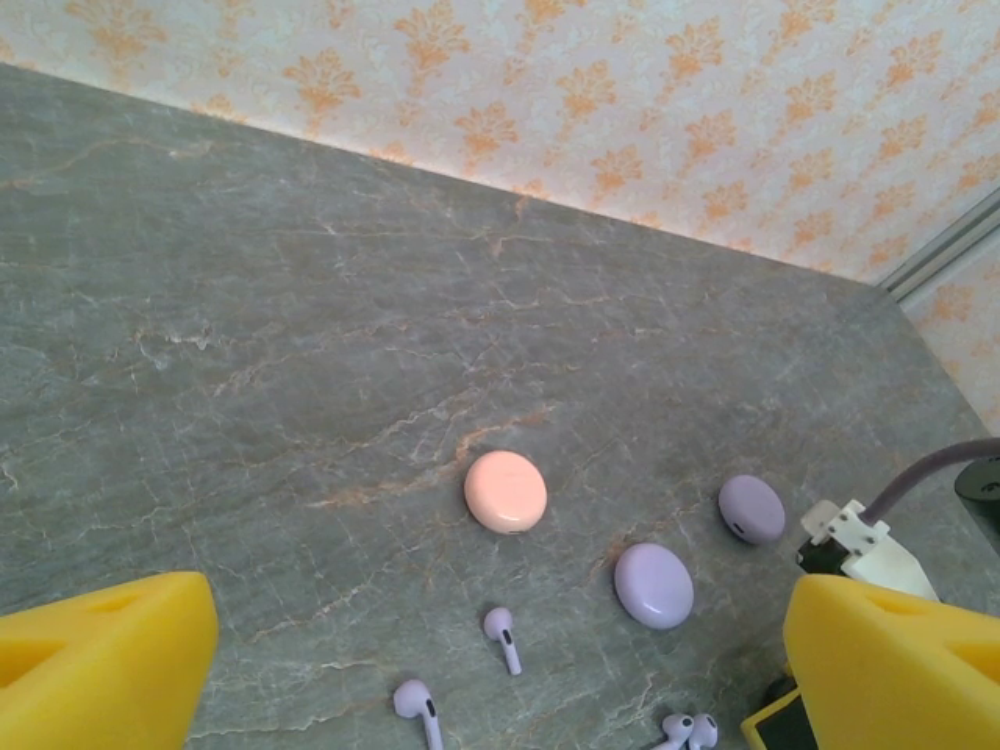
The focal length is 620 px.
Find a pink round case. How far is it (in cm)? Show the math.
Location: (507, 491)
Endpoints: (475, 462), (535, 523)
Size in pixels = sqrt((535 - 475)^2 + (523 - 462)^2) = 86 px
Real size ≈ 4.9 cm
Depth = focal length * real size / size in pixels = 620 * 4.9 / 86 = 35.3 cm
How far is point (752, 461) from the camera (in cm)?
48.4
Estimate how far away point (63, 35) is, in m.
0.43
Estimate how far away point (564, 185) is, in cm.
61.0
